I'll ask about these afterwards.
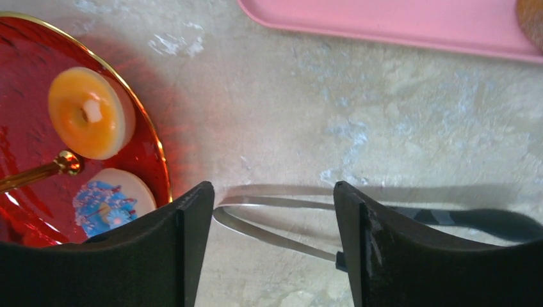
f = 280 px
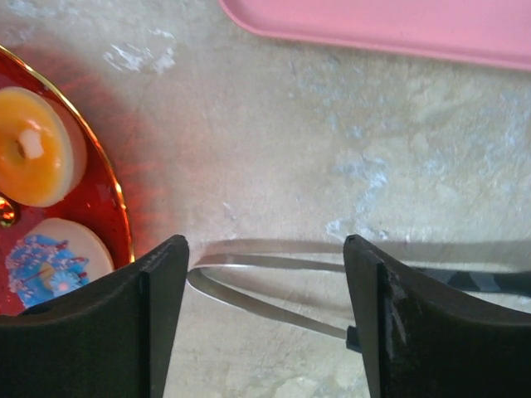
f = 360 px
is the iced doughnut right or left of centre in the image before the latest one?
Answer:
Left.
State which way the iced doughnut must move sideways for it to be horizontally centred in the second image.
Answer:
Right.
